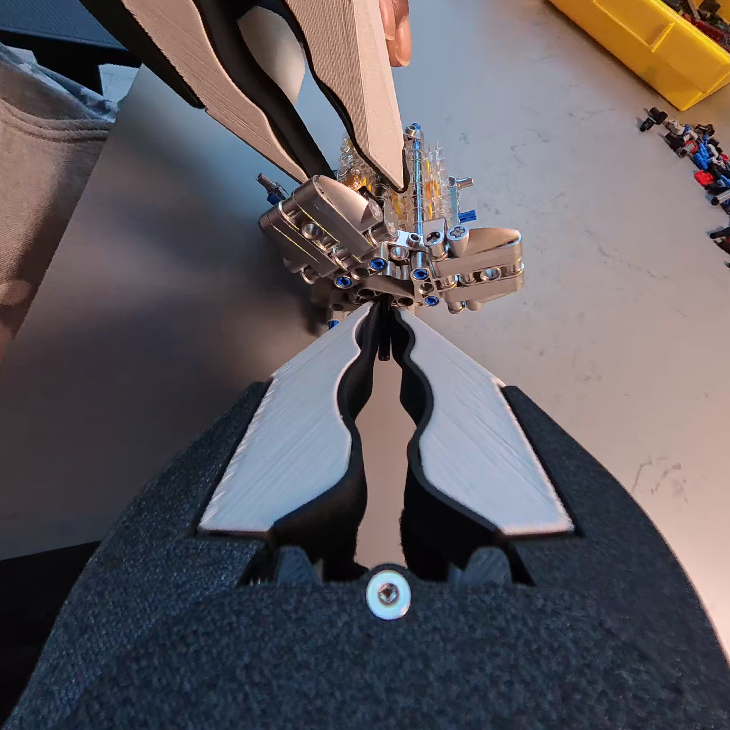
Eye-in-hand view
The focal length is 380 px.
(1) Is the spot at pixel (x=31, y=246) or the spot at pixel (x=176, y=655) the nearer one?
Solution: spot at pixel (x=176, y=655)
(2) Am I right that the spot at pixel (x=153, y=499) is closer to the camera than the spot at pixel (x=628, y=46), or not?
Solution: yes
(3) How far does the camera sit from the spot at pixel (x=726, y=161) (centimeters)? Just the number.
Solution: 31.1
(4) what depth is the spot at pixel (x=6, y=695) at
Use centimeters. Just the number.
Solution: 11.4
